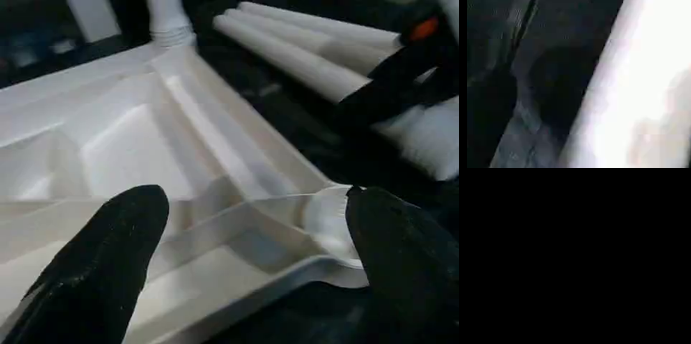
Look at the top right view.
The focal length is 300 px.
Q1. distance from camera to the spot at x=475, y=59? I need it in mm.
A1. 134 millimeters

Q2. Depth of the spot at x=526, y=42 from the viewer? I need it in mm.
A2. 132 millimeters

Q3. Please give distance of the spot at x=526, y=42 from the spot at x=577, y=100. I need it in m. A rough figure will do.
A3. 0.03 meters

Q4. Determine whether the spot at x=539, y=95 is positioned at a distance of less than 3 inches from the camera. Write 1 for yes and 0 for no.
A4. 0

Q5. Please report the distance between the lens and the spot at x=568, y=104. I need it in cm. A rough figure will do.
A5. 13 centimeters

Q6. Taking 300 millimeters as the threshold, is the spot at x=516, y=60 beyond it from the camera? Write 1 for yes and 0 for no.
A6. 0

